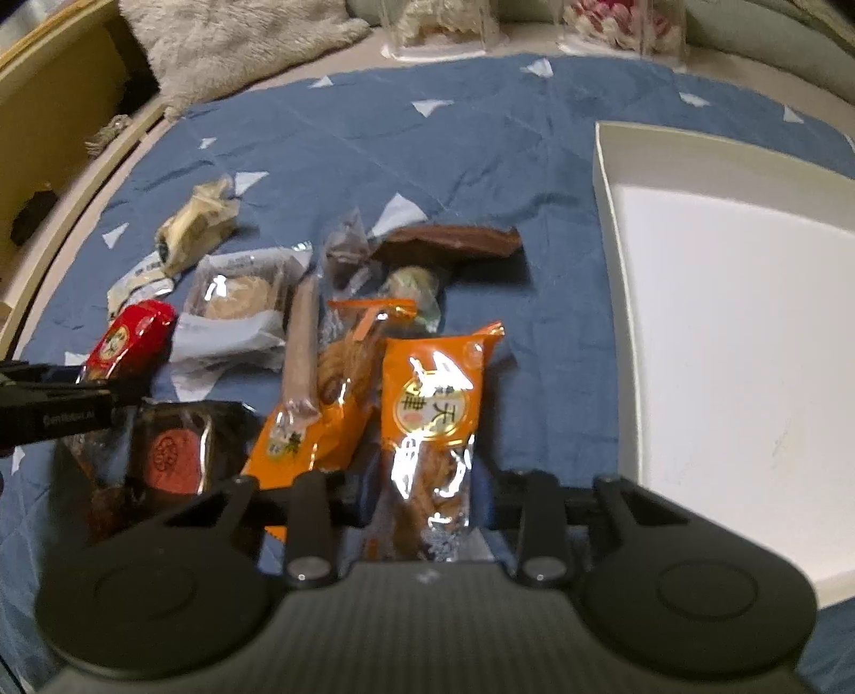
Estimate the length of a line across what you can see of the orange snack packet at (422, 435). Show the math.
Real span ≈ 3.4 cm
Opposite edges: (381, 428), (473, 445)
Span in the image = √((473 - 381)² + (445 - 428)²) = 94 px
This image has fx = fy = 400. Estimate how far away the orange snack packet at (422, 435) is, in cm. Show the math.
Depth = focal length · real span / span in the image = 400 · 3.4 / 94 = 14.5 cm
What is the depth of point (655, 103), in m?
0.27
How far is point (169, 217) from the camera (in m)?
0.31
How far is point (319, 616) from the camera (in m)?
0.05
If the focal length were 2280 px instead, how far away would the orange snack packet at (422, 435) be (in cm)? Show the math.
Depth = focal length · real span / span in the image = 2280 · 3.4 / 94 = 82.5 cm
